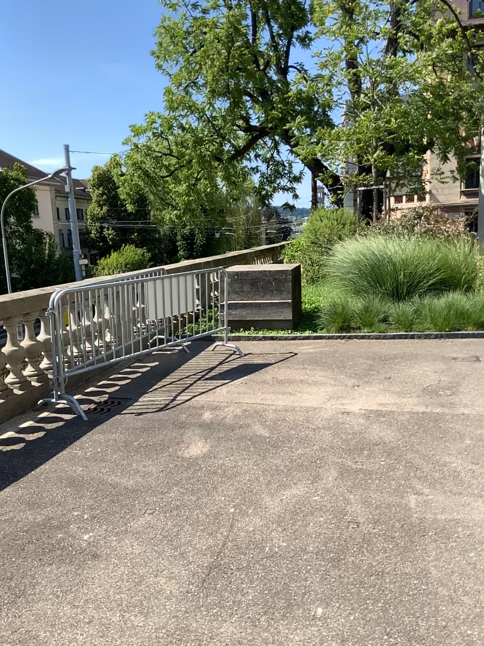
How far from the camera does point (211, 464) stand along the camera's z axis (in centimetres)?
362

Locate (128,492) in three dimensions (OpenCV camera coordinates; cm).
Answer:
(-69, 109, 331)

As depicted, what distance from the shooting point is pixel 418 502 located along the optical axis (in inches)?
115

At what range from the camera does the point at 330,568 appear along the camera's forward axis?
2420 mm

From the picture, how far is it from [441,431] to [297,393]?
1477 mm

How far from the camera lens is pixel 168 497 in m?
3.20

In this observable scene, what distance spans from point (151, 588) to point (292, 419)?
7.12 feet

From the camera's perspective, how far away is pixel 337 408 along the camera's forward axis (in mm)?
4465

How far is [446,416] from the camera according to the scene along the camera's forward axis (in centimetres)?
408

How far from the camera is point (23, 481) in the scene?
354cm

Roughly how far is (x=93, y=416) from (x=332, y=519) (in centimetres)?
264

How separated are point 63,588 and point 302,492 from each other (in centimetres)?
139

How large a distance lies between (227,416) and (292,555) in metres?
2.06

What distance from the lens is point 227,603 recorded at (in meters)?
2.23

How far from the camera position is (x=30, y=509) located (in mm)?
3162

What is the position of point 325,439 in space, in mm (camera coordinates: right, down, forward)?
(609, 889, 3871)

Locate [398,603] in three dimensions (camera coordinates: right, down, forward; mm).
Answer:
(636, 1159, 2164)
